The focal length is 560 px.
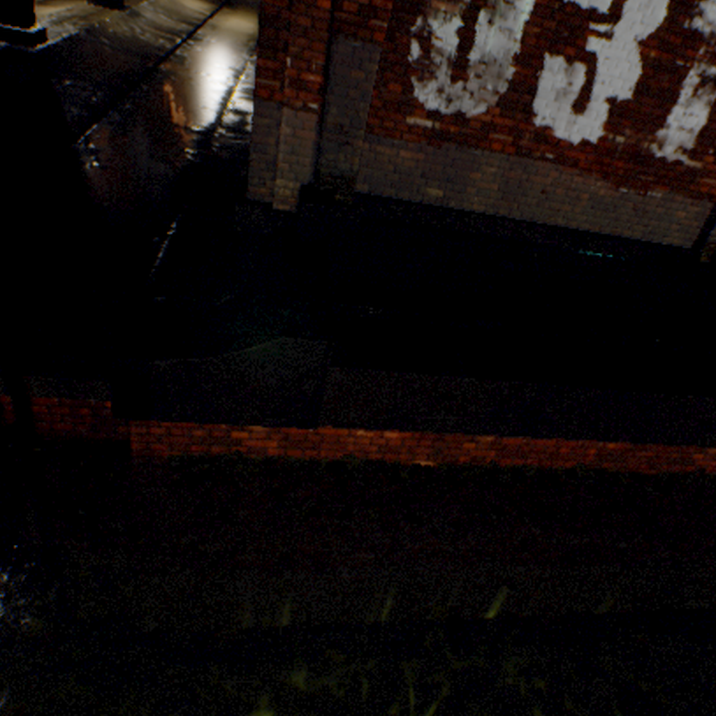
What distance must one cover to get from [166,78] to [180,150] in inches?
161

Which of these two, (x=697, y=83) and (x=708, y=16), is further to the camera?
(x=697, y=83)

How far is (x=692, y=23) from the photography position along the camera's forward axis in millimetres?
5305

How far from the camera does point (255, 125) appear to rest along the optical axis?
589 centimetres

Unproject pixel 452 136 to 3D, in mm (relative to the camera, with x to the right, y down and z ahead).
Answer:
(1060, -2438, 5959)

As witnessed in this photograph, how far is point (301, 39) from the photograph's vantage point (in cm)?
526

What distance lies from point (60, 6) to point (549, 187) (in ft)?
45.7

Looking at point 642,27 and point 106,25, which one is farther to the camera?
point 106,25

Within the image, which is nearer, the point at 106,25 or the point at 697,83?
the point at 697,83

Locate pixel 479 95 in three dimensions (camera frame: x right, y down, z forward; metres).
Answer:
(1.30, -2.79, 5.70)

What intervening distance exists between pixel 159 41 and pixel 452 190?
10760mm

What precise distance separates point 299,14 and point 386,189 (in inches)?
75.2

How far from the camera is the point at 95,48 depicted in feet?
37.1

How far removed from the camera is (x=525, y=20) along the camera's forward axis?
5.27m

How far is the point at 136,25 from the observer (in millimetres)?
13750

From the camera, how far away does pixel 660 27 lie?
5321 mm

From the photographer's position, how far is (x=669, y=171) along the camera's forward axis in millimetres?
6298

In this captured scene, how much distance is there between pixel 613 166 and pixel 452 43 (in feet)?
7.90

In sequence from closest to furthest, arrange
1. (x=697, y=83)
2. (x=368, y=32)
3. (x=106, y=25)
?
(x=368, y=32) < (x=697, y=83) < (x=106, y=25)

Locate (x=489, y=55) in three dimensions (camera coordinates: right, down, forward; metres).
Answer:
(1.36, -3.10, 5.46)

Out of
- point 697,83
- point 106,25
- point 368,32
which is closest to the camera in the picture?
point 368,32

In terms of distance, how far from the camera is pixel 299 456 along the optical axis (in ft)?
18.5

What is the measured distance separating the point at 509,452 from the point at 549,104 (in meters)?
3.80
